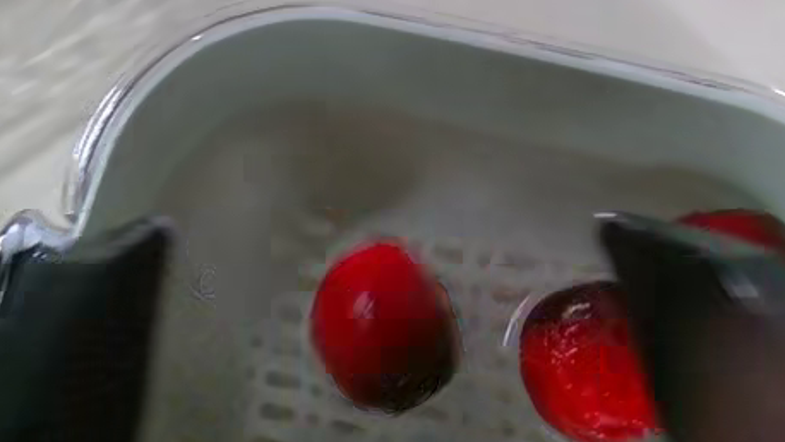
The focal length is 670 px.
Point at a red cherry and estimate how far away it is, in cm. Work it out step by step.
Position in the image: (384, 331)
Endpoints: (340, 261), (427, 397)
Span in pixels = sqrt((427 - 340)^2 + (397 - 261)^2) = 161 px
True span ≈ 3.0 cm
Distance from the camera = focal length * true span / span in pixels = 670 * 3.0 / 161 = 12.5 cm
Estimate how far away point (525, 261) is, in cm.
15.7
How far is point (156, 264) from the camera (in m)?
0.093
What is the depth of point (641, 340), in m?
0.092
